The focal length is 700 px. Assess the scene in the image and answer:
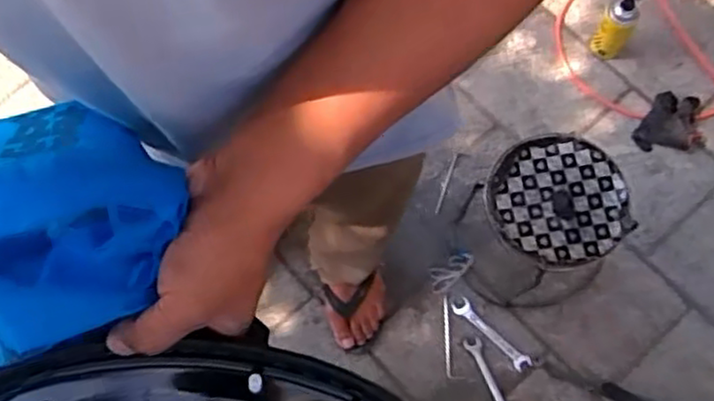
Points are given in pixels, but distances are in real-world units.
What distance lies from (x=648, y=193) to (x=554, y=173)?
1.243ft

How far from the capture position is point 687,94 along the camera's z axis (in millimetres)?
1380

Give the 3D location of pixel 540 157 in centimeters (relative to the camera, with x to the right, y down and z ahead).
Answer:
(28.3, -6.6, 110.3)

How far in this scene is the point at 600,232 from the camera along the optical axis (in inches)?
42.21

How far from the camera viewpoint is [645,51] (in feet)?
4.585

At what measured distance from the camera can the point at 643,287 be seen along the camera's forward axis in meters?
1.317

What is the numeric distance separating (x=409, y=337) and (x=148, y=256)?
945 mm

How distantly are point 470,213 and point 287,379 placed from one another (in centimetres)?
94.6

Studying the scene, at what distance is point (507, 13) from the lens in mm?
365

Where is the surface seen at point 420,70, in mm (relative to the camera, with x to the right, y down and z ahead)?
(33, -68, 372)

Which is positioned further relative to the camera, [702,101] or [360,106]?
[702,101]

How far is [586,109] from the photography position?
1.415 m

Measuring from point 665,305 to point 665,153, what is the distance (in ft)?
0.950

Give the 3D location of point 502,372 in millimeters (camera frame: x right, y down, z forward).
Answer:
(262, 312, 1271)

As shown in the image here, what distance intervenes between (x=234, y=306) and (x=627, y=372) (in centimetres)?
105.8

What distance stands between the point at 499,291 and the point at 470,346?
11.9 cm

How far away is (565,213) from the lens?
1.081 metres

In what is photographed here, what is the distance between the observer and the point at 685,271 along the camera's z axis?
133.0 cm

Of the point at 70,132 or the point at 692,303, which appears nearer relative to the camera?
the point at 70,132

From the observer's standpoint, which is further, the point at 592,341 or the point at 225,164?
the point at 592,341

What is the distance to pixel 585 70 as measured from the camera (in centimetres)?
142.3

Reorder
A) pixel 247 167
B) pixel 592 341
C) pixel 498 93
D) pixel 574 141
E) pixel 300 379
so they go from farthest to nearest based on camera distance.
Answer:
pixel 498 93
pixel 592 341
pixel 574 141
pixel 300 379
pixel 247 167

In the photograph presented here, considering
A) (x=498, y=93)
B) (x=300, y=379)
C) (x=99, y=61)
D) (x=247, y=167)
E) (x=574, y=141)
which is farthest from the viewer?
(x=498, y=93)
